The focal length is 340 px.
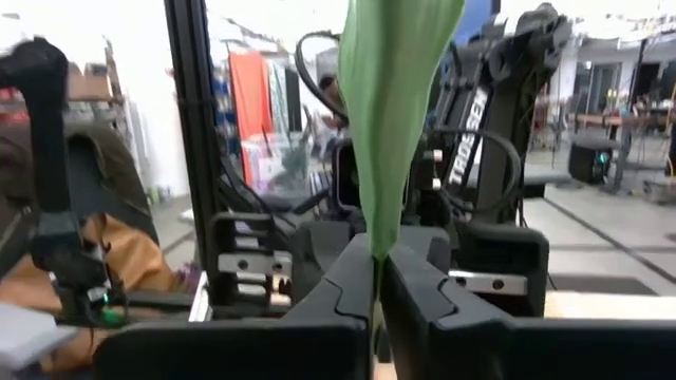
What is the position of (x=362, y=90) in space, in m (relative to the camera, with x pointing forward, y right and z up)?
(0.080, 0.005, 0.024)

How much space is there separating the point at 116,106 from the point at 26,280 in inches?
120.27

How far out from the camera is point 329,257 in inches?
6.65

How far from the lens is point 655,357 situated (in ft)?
0.113

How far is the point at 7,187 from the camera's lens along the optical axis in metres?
0.797

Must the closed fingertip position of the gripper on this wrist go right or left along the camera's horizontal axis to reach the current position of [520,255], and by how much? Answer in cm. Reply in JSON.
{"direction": "right", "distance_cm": 8.5}

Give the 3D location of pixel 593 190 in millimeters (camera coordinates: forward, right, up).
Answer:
(4328, 3208, 20)

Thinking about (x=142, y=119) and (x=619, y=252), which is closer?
(x=619, y=252)

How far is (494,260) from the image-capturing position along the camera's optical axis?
18.8 centimetres

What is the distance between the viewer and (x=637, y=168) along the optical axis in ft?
13.784

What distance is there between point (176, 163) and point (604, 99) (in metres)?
5.272

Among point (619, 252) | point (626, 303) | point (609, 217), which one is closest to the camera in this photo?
point (626, 303)

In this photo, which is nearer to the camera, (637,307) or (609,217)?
(637,307)

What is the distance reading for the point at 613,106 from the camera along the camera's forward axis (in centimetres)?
428.9

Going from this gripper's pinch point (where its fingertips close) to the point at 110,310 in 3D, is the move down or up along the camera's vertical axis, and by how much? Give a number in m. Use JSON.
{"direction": "down", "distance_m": 0.163}

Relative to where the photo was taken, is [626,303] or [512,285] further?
[626,303]

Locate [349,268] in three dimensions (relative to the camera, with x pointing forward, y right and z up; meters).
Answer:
(0.078, 0.001, -0.017)

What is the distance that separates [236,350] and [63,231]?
599mm

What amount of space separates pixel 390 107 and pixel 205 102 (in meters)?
0.363

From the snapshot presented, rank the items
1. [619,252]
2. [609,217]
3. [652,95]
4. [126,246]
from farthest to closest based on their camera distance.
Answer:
[652,95], [609,217], [619,252], [126,246]

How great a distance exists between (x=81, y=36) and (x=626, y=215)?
552.5 centimetres

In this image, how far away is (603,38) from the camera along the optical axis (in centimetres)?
421.0

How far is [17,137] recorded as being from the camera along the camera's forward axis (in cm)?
82.4

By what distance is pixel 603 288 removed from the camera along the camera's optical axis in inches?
83.82

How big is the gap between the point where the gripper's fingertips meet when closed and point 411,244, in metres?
0.063

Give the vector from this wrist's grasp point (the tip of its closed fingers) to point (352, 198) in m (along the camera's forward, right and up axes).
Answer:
(0.107, -0.004, 0.014)

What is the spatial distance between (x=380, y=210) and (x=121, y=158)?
1.176 m
